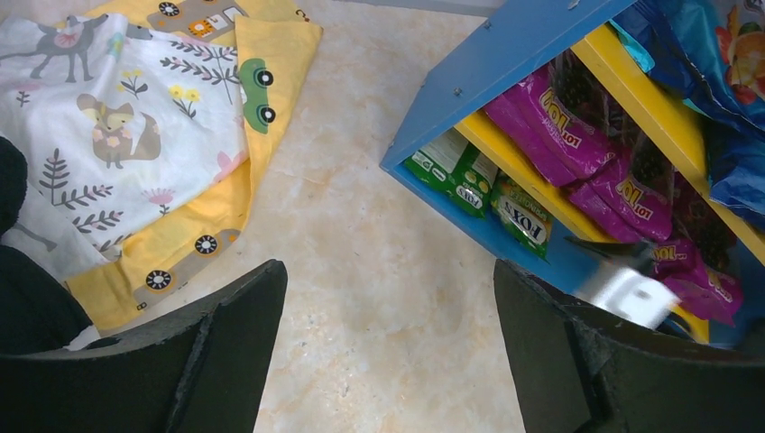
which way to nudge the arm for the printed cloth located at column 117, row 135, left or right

Left.

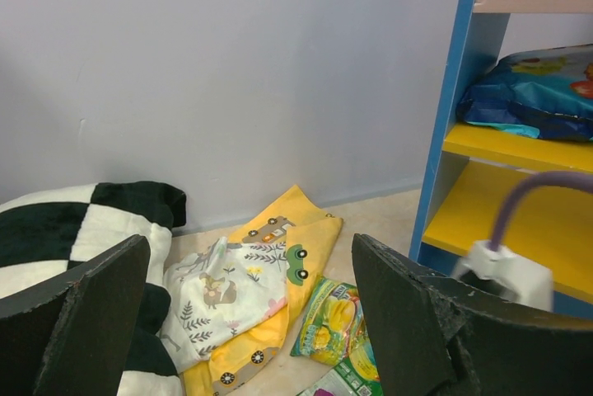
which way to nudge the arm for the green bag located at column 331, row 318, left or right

Right.

